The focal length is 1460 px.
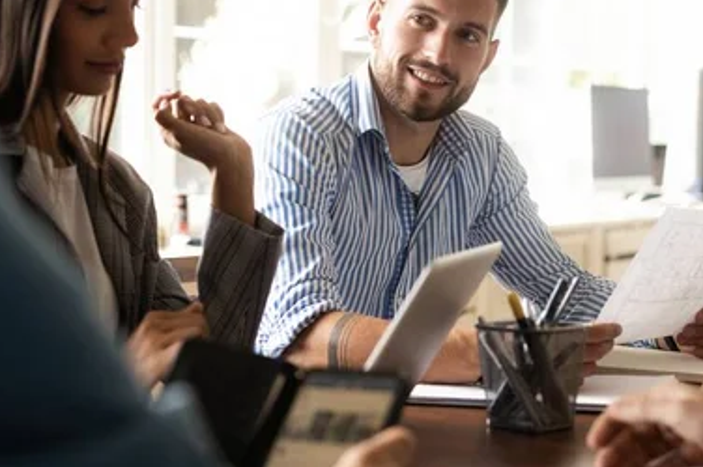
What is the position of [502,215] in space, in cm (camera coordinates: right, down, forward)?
(28, -3, 270)

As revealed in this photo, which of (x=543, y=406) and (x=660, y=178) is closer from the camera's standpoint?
(x=543, y=406)

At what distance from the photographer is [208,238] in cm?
203

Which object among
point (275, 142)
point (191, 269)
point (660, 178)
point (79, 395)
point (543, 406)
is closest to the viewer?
point (79, 395)

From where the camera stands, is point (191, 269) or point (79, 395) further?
point (191, 269)

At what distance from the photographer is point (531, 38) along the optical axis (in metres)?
5.68

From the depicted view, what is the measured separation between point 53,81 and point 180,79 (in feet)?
7.04

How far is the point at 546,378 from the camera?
1551mm

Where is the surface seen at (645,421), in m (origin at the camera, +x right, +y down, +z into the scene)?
(0.26, 0.16, 1.26)

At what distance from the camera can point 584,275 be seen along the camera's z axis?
254 cm

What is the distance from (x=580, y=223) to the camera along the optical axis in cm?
478

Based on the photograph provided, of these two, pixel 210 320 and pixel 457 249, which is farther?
pixel 457 249

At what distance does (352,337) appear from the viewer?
78.8 inches

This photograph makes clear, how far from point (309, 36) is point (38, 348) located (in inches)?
156

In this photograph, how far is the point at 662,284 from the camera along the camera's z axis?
2.00m

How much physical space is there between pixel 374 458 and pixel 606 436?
380mm

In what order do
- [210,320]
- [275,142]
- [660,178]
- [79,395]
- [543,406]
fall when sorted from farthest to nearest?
[660,178] → [275,142] → [210,320] → [543,406] → [79,395]

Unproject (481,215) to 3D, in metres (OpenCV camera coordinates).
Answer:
(0.24, -0.03, 2.69)

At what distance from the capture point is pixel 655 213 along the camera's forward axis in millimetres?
5241

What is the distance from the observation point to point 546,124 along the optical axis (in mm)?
5764

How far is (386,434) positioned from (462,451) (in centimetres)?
43

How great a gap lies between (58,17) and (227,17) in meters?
2.33

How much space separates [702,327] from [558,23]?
387 cm
